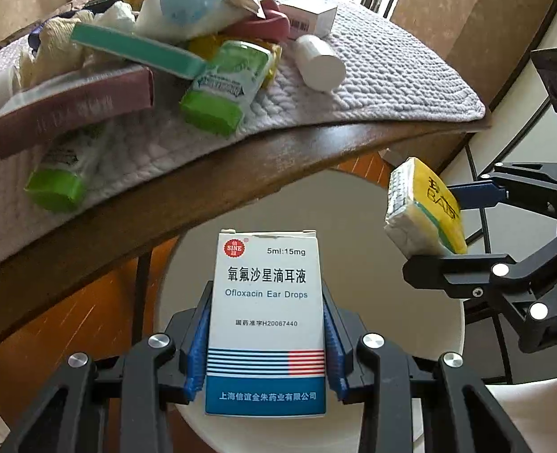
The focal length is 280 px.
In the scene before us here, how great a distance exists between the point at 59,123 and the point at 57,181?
0.03 metres

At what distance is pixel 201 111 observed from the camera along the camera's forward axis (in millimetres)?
138

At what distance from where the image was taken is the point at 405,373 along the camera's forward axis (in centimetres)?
6.3

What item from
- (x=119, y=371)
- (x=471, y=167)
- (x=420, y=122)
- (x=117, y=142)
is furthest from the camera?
(x=471, y=167)

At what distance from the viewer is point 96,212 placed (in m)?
0.12

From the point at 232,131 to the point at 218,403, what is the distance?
0.13 metres

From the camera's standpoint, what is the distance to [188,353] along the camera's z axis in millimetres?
75

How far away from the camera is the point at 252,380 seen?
0.08 meters

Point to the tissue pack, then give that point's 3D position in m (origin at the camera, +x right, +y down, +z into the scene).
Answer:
(422, 210), at (0.079, -0.009, 0.137)

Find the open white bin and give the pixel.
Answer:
(436, 335)

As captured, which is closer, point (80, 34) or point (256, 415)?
point (256, 415)

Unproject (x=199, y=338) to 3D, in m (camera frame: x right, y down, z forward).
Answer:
(-0.026, 0.037, 0.084)

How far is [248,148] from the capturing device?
0.17 m

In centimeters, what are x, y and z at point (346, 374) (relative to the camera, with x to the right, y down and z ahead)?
(2.1, 4.3, 7.1)

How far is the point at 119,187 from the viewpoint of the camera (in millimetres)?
125

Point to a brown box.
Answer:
[73, 111]

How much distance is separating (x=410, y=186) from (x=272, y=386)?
0.13m

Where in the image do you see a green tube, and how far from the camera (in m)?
(221, 89), 0.140 m

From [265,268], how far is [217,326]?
0.03 meters

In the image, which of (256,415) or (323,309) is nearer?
(256,415)

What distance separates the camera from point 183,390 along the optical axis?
6.2 centimetres
